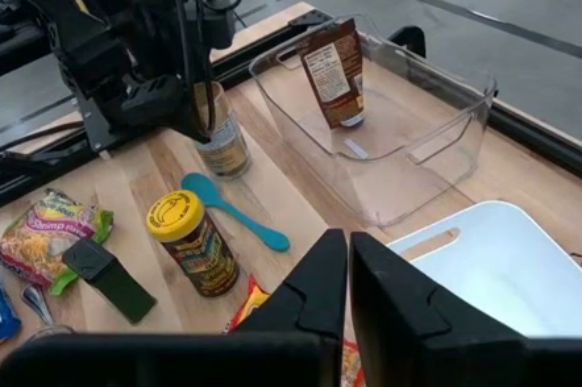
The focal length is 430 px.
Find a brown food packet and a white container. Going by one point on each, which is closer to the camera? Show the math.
Brown food packet: at (329, 48), depth ≈ 51.4 cm
White container: at (502, 266), depth ≈ 36.3 cm
Comparison: 36.3 < 51.4
Closer to the camera: white container
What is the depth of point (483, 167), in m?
0.466
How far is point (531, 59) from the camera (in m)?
2.129
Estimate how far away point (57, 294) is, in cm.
45.6
